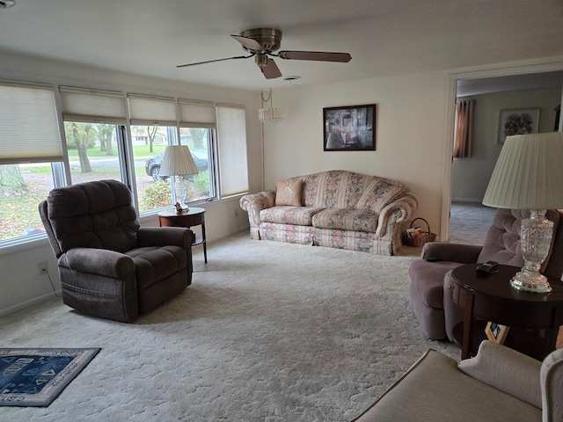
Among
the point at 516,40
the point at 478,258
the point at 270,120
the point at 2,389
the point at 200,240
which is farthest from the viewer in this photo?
the point at 270,120

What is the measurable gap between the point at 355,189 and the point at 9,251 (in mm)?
4205

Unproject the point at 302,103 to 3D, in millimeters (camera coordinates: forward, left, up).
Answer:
(5887, -343, 1787)

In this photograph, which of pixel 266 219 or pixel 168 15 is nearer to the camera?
pixel 168 15

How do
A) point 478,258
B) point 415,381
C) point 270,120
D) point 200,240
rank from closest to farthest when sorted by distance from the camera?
1. point 415,381
2. point 478,258
3. point 200,240
4. point 270,120

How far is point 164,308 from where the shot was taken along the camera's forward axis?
3189 mm

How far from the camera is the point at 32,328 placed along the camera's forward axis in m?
2.91

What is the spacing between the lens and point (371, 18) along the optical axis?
249 centimetres

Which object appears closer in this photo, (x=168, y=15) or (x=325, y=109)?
(x=168, y=15)

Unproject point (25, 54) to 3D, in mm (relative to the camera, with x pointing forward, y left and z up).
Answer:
(3230, 2326, 1421)

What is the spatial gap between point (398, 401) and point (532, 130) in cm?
806

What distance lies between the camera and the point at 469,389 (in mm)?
1388

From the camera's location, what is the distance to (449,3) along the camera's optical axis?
227cm

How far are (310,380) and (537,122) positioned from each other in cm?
780

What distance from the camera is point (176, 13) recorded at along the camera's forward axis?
2.32 meters

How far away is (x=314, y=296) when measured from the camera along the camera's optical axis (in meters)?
3.35

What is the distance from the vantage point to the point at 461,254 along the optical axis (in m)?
2.82

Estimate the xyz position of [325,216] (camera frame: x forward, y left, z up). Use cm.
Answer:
(495, -61, -8)

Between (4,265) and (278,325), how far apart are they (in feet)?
8.29

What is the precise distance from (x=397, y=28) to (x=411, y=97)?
2.44 metres

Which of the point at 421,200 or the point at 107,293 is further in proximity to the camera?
the point at 421,200

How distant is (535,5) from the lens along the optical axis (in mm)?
2363

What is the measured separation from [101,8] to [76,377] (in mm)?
2318
